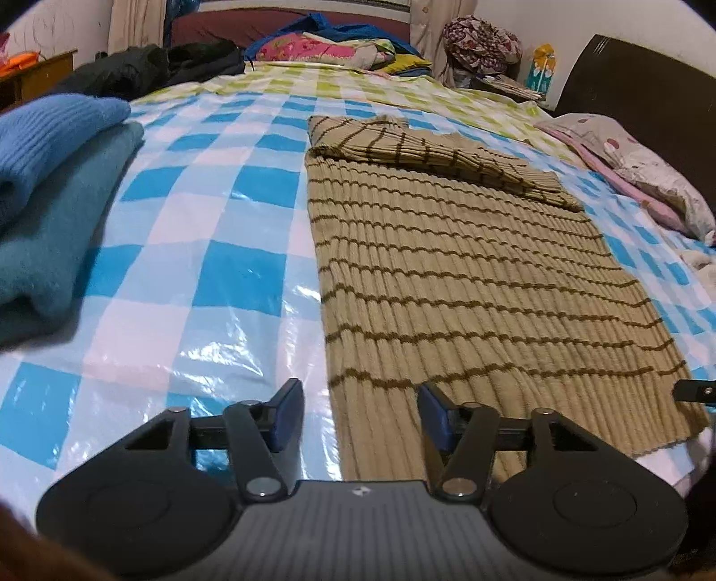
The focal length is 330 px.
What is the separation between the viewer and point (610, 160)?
0.702 m

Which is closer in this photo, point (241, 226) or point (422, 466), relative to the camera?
point (422, 466)

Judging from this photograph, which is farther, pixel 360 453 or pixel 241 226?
pixel 241 226

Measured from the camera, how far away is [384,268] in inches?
8.71

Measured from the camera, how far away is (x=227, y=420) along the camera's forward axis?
0.284ft

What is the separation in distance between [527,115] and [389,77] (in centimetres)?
61.2

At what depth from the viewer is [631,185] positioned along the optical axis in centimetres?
63.1

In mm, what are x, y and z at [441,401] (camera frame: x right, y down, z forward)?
(29, 33, 115)

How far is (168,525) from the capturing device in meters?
0.042

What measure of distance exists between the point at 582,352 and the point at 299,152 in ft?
1.092

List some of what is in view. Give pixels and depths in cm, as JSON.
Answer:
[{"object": "sweater", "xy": [452, 277], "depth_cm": 22.7}, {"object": "bed", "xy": [193, 250], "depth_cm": 20.5}]

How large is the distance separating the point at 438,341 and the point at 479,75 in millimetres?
2115

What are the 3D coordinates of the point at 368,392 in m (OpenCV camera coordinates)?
(0.004, 0.039, 0.156)

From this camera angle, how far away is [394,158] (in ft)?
1.059

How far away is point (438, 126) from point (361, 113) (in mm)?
153

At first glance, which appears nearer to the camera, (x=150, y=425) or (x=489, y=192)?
(x=150, y=425)

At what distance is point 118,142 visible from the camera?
0.244 m

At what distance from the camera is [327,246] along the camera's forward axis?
23.1 cm
